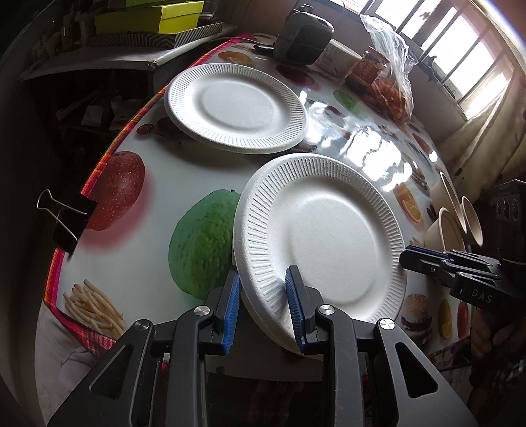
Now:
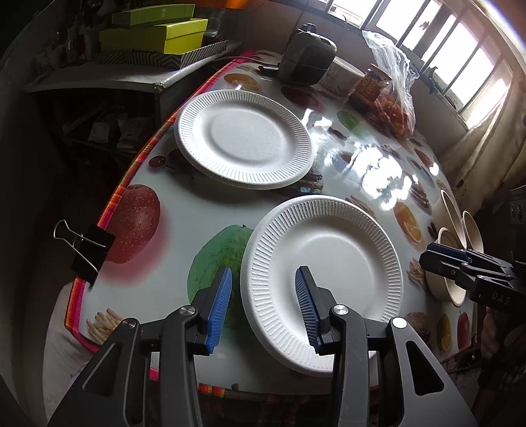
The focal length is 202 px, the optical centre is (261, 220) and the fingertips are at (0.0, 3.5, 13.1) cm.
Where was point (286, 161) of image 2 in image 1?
[279, 129]
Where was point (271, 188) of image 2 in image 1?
[262, 153]
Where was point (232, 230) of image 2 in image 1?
[219, 195]
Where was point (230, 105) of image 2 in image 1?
[223, 77]
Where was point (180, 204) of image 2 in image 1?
[166, 169]
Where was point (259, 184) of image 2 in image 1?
[250, 148]
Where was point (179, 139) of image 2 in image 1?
[169, 106]
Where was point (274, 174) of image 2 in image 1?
[267, 140]
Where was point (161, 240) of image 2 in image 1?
[144, 205]
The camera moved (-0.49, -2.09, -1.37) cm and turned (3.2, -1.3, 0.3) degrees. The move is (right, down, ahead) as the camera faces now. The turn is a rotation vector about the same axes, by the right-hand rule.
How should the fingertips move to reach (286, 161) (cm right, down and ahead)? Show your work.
In image 1: (279, 129)
Lens distortion: too large to triangulate
Depth: about 23.2 cm
Right of the camera: about 2.9 cm
Down from the camera: about -7.0 cm
From the fingertips = (right, down, depth) - fingertips = (2.9, -7.0, 23.2) - (0.0, 3.5, 13.1) = (2.9, -10.5, 10.1) cm
Between the fingers? no
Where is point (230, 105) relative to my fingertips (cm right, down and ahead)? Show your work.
In image 1: (223, 77)
Lens distortion: too large to triangulate
Depth: about 24.8 cm
Right of the camera: about -4.4 cm
Down from the camera: about -16.1 cm
From the fingertips = (right, down, depth) - fingertips = (-4.4, -16.1, 24.8) - (0.0, 3.5, 13.1) = (-4.4, -19.6, 11.7) cm
Between the fingers? no
